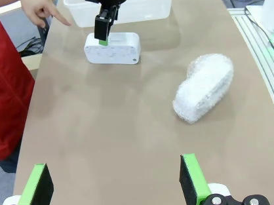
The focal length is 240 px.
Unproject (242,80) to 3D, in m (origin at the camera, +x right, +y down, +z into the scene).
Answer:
(0.262, -0.052, 0.553)

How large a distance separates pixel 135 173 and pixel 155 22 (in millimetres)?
459

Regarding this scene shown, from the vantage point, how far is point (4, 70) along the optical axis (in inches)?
22.36

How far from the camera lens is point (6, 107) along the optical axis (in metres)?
0.584

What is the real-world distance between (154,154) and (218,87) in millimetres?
185

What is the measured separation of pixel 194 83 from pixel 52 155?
0.331m

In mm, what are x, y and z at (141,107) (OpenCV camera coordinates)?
(10, 12, 535)

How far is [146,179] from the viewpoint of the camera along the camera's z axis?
0.443 m

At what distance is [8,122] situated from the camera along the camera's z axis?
0.603 metres

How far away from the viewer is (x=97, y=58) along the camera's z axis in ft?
1.977

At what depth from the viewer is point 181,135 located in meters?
0.488

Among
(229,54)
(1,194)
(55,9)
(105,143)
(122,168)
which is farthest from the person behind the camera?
(1,194)

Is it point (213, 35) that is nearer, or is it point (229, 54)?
point (229, 54)

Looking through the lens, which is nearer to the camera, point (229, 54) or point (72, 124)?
point (72, 124)

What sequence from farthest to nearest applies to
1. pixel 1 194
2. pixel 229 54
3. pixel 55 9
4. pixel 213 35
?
1. pixel 1 194
2. pixel 213 35
3. pixel 229 54
4. pixel 55 9

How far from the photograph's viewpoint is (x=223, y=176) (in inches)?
16.99

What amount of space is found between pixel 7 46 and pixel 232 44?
63.2 centimetres

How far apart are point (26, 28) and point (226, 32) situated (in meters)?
2.205

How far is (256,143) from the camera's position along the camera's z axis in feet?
1.514

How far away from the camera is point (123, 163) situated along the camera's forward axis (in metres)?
0.464

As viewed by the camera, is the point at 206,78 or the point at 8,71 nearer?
the point at 206,78

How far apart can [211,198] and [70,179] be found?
407mm

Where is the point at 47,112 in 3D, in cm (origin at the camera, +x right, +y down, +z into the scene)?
(-21.4, 2.6, 54.5)
